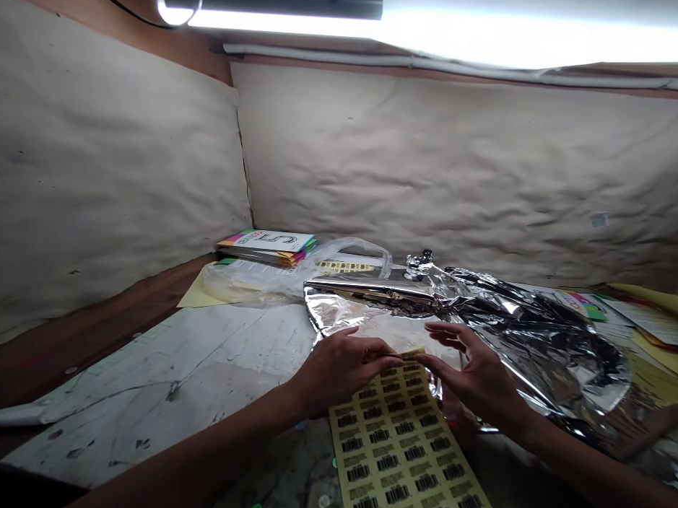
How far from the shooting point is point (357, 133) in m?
0.48

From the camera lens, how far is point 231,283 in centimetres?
53.0

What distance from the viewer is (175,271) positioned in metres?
0.53

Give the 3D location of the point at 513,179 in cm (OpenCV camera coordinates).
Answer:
(37.5, -21.2, 44.0)

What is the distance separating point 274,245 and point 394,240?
31.5cm

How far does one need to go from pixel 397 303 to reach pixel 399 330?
0.292 feet

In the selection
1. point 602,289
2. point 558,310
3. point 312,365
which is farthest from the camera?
point 602,289

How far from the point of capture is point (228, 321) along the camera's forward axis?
0.43 meters

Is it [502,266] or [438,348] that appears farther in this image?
[502,266]

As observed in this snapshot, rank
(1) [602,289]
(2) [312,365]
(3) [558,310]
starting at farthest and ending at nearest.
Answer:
(1) [602,289]
(3) [558,310]
(2) [312,365]

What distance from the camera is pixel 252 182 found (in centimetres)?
64.2

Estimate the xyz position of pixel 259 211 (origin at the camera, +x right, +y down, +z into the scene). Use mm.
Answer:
(-227, -165, 697)

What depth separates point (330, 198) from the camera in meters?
0.60

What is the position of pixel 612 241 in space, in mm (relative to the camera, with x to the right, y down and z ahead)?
(647, -40, 455)

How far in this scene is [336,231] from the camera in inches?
25.89

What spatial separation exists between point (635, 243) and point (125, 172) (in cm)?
102.8

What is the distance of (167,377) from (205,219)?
395mm

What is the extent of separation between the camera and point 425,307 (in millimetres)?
476

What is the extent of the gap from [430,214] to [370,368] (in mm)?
462

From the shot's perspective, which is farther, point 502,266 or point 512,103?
point 502,266

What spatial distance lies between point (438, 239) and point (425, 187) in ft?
0.60

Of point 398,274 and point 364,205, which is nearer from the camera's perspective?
point 364,205

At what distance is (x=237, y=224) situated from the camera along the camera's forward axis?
657 millimetres
